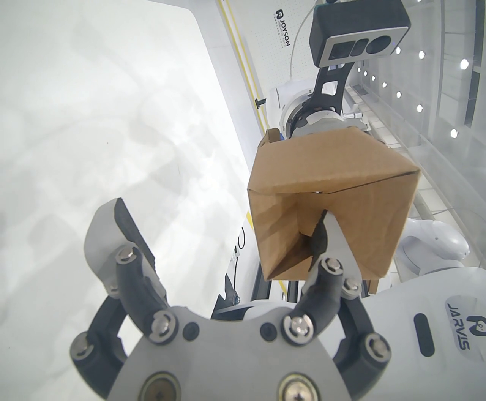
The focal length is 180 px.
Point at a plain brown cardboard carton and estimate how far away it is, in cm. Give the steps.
Location: (362, 180)
Edge pixels: (250, 204), (411, 203)
Span in the image = √((411 − 250)² + (204 − 203)²) = 161 px
Real span ≈ 8.1 cm
Distance = focal length × real span ÷ span in the image = 180 × 8.1 ÷ 161 = 9.1 cm
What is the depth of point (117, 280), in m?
0.067
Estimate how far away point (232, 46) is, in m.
2.272
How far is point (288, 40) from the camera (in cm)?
215.3
